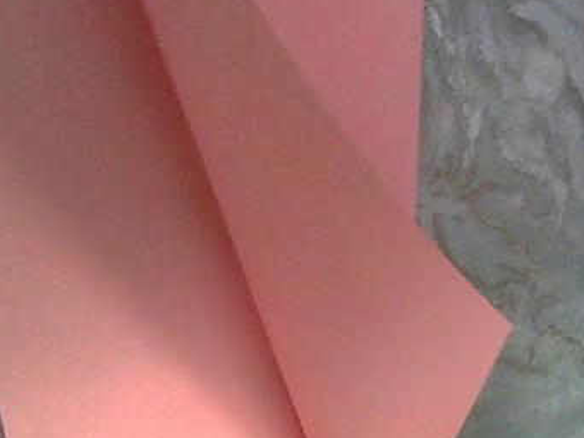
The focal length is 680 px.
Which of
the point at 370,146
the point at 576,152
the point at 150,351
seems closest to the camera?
the point at 150,351

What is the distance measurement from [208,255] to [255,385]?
29mm

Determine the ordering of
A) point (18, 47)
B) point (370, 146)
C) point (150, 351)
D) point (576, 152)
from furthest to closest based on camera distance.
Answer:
1. point (576, 152)
2. point (370, 146)
3. point (150, 351)
4. point (18, 47)

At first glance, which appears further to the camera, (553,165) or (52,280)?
(553,165)

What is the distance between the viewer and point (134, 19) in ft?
0.358

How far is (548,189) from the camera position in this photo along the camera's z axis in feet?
0.698

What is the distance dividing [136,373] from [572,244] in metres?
0.171

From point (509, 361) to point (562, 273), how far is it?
0.130 feet

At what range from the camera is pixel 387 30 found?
0.148m

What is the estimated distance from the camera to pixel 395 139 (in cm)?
15.7

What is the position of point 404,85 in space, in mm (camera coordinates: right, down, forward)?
(26, -31, 155)

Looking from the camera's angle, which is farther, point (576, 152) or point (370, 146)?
point (576, 152)

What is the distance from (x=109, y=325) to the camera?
0.116 meters

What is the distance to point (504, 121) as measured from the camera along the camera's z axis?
0.611ft

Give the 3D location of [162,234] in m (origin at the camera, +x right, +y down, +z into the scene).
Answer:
(-0.021, 0.003, 0.118)

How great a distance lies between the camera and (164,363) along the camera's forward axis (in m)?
0.122

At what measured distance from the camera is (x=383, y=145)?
0.508 feet

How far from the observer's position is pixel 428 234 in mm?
173

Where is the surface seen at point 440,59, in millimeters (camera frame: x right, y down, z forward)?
(36, -39, 162)

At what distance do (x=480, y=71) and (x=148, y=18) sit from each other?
0.096 metres

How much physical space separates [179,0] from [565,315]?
0.645 ft

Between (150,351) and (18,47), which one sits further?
(150,351)

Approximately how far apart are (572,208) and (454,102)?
85 millimetres
